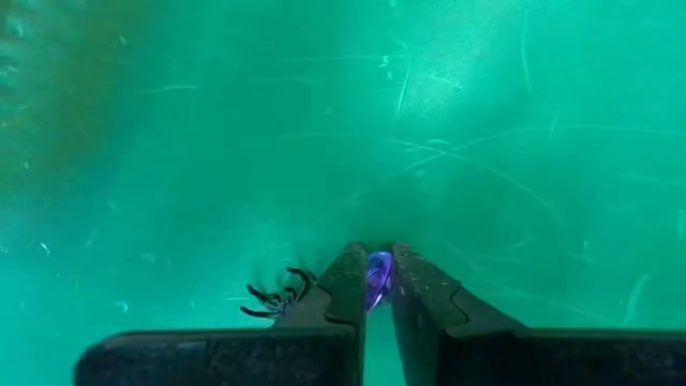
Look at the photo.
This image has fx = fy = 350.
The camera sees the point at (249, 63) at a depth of 0.082 metres.
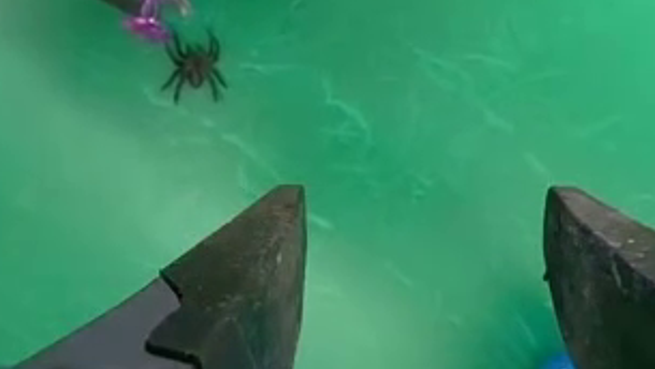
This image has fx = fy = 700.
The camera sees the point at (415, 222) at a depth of 0.307 metres.
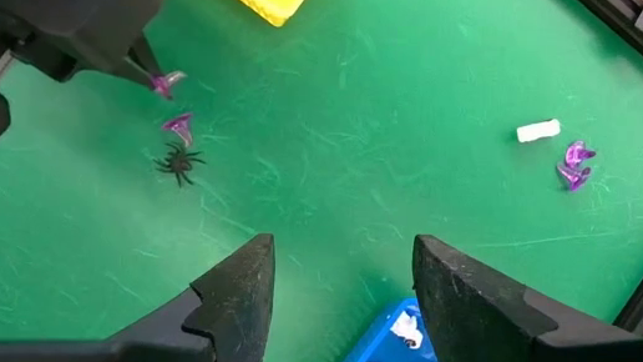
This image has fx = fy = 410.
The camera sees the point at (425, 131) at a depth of 0.314 metres.
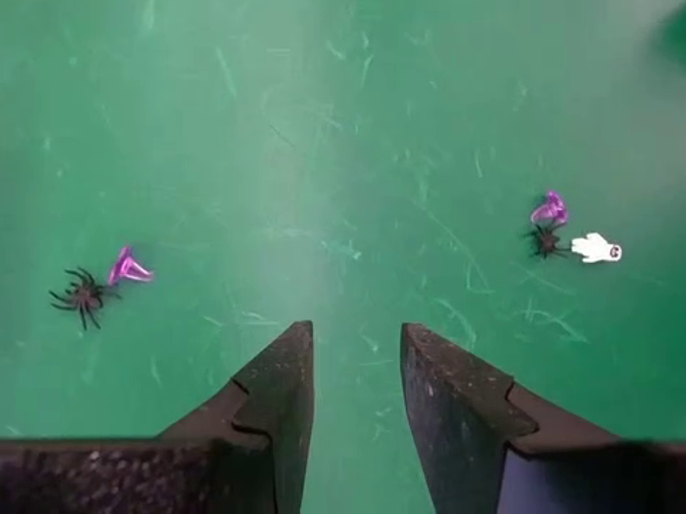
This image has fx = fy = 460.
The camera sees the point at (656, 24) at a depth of 0.388 metres.
